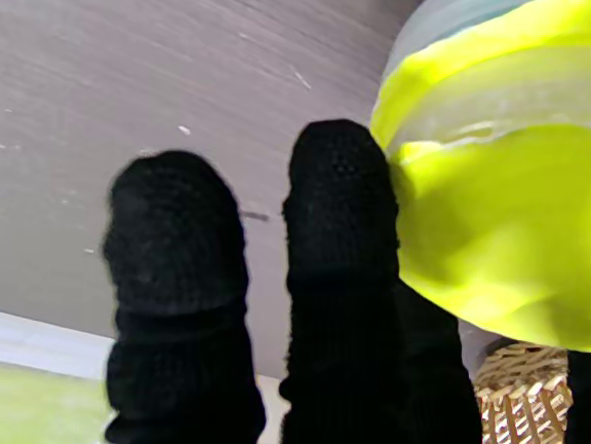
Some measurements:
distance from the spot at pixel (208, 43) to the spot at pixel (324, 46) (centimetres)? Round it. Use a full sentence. The distance separating the spot at pixel (208, 43) and the spot at pixel (324, 46) is roughly 3 cm.
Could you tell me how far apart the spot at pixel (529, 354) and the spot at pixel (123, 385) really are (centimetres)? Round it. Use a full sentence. Going straight from the spot at pixel (529, 354) to the spot at pixel (123, 385) covers 25 cm.
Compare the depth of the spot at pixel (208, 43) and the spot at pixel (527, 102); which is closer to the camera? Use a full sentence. When the spot at pixel (208, 43) and the spot at pixel (527, 102) are compared by distance to the camera, the closer is the spot at pixel (527, 102).
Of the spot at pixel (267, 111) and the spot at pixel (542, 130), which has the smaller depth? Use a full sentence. The spot at pixel (267, 111) and the spot at pixel (542, 130) differ in depth, and the closer of them is the spot at pixel (542, 130).
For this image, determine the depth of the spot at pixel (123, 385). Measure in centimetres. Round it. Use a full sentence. From the viewpoint of this photo, the spot at pixel (123, 385) is 9 cm away.
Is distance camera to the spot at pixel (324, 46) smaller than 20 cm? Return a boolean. True
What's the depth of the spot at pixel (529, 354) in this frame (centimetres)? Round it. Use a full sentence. The range from the camera to the spot at pixel (529, 354) is 29 cm.
